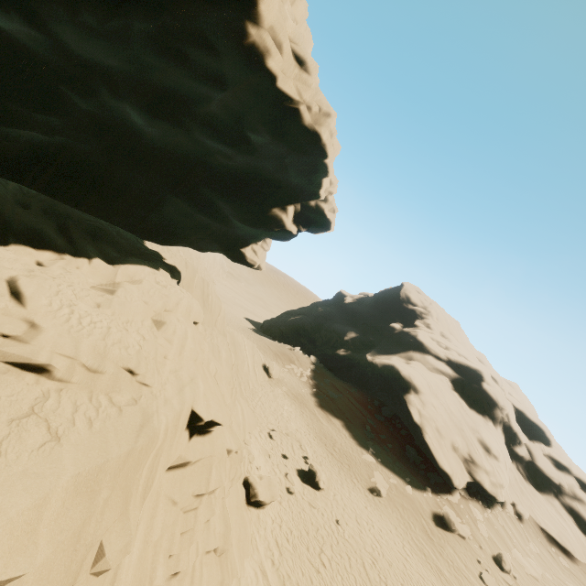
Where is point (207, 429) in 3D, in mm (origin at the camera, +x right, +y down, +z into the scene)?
(-2522, 4033, 8633)

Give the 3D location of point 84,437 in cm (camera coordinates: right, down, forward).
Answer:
(-338, 234, 475)

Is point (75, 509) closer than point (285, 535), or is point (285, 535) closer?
point (75, 509)

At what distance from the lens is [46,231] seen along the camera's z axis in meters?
9.95

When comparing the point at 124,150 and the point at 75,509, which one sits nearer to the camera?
the point at 75,509

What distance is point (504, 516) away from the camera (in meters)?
25.4

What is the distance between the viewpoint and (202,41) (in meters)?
6.21

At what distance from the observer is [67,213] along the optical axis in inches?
460

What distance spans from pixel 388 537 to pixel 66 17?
24.9 metres

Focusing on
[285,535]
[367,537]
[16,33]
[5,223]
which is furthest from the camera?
[367,537]

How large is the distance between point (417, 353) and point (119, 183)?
36.9m

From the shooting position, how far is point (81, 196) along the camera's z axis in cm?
1078

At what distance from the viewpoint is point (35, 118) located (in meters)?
7.38

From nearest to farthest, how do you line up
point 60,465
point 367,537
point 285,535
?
point 60,465 → point 285,535 → point 367,537

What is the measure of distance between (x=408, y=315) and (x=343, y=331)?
1160 centimetres

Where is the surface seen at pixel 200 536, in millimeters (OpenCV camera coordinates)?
(-2481, 6488, 7820)

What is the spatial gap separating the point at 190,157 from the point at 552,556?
133ft

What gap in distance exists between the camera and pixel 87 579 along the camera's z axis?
14.1 feet

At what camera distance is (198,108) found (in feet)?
26.9

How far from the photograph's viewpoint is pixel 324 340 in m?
45.5

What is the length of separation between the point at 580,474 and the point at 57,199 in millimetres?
52084

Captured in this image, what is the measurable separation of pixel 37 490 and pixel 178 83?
8.64 meters
